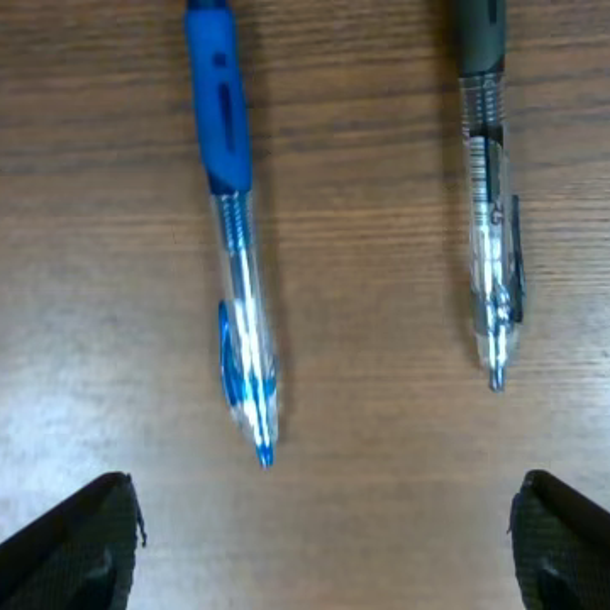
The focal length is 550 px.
Lining up the fingers on the grey pen seen at x=493, y=302 means moving them 44 mm right and 7 mm up.
From the fingertips, the distance to the blue pen seen at x=249, y=354 comes to 70 mm.
The grey pen seen at x=493, y=302 lies ahead of the gripper tips, along the gripper axis, by 65 mm.
